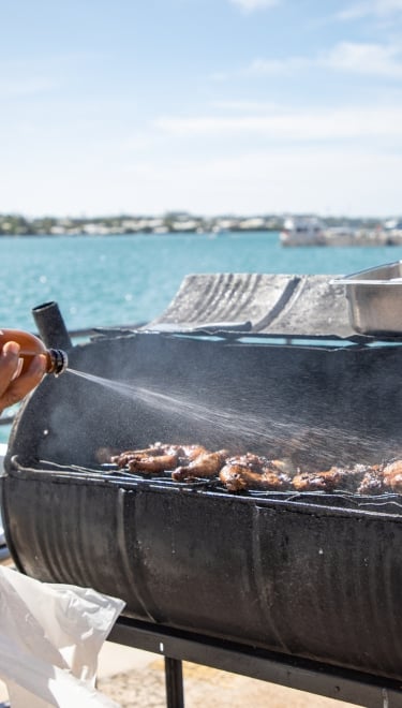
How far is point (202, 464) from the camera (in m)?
2.990
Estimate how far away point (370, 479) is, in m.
2.846
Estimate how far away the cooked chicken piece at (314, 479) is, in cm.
285.0
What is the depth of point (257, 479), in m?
2.844
